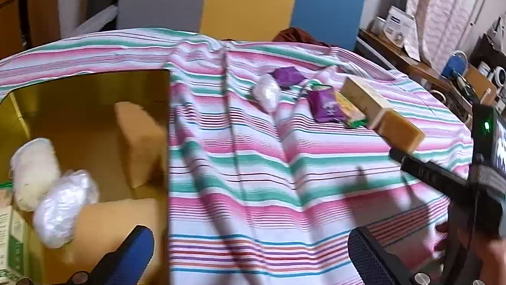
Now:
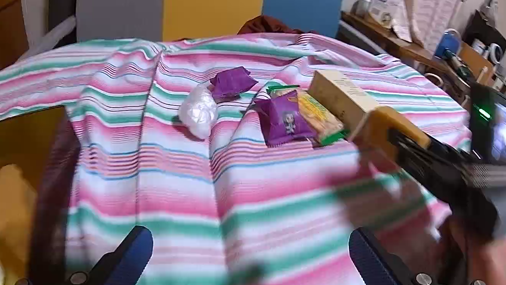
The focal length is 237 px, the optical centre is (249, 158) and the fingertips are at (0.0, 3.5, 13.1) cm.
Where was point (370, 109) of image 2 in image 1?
[386, 108]
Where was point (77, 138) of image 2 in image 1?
[171, 98]
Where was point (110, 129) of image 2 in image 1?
[195, 96]
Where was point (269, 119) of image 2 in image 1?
[315, 105]
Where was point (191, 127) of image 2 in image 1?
[263, 102]
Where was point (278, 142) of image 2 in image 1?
[322, 121]
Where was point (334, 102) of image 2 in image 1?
[359, 100]
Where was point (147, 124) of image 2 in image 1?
[231, 95]
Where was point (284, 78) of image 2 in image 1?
[320, 79]
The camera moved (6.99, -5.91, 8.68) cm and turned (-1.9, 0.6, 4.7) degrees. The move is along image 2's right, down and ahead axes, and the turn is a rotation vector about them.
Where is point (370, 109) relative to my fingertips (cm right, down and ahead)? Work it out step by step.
In image 1: (386, 108)
Lens distortion: too large to triangulate
Estimated depth ≈ 26.1 cm
Right of the camera ≈ 14.9 cm
Down from the camera ≈ -6.1 cm
Offset = (right, down, depth) - fingertips = (14.9, -6.1, 26.1) - (0.0, 3.5, 13.1) = (14.9, -9.6, 13.0) cm
Between the fingers? no
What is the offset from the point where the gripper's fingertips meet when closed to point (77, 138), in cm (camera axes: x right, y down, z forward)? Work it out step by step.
In image 1: (171, 98)
Lens distortion: too large to triangulate
Estimated depth ≈ 19.7 cm
Right of the camera ≈ -17.9 cm
Down from the camera ≈ -2.1 cm
Offset = (right, down, depth) - fingertips = (-17.9, -2.1, 19.7) - (0.0, 3.5, 13.1) = (-17.9, -5.6, 6.6) cm
Between the fingers? no
